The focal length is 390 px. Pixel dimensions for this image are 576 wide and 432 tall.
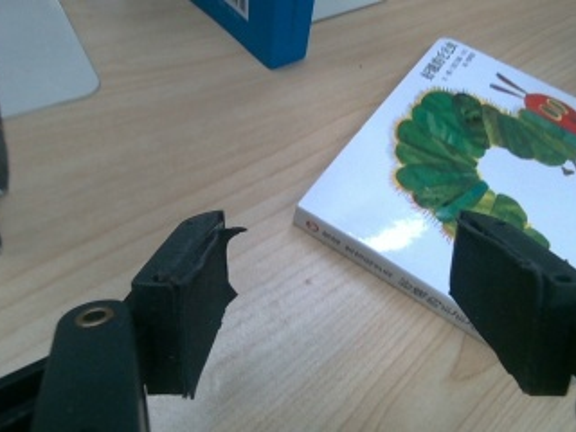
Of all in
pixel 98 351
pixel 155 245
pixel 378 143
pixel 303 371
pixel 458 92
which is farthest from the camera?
pixel 458 92

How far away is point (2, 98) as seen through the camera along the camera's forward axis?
0.201m

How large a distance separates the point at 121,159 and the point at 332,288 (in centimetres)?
11.7

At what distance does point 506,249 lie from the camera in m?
0.076

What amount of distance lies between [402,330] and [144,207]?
0.124m

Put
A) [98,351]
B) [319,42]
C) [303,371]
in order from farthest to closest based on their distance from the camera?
[319,42] → [303,371] → [98,351]

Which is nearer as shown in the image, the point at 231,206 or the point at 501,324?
the point at 501,324

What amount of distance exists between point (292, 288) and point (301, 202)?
3.7 cm

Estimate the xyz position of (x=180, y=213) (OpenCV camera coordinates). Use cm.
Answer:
(-4.8, -0.1, 17.8)

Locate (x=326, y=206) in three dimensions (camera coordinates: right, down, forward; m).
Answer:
(0.017, -0.004, 0.169)

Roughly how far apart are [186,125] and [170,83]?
0.034 m

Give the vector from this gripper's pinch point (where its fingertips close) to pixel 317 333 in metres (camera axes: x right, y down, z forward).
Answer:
(-0.002, 0.041, 0.043)

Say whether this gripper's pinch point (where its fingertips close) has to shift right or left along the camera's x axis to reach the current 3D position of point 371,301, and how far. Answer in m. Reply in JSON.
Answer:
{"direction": "right", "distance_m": 0.022}

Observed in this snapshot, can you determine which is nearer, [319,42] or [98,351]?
[98,351]

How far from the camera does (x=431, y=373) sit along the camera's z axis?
152 millimetres

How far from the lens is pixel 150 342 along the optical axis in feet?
0.228

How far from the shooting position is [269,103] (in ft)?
0.726

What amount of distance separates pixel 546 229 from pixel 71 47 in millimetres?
270

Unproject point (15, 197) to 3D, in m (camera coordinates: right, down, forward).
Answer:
(-0.119, -0.008, 0.173)

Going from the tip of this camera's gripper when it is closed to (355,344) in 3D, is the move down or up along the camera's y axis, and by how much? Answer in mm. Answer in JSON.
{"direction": "down", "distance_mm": 45}

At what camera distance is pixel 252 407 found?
5.47 inches

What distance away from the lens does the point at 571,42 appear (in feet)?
0.984

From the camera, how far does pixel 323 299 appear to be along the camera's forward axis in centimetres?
16.3

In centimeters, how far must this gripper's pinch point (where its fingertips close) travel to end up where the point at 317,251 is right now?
6.4

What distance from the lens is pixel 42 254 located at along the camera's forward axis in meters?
0.160

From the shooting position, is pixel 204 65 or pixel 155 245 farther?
pixel 204 65

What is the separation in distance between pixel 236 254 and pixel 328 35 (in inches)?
6.90
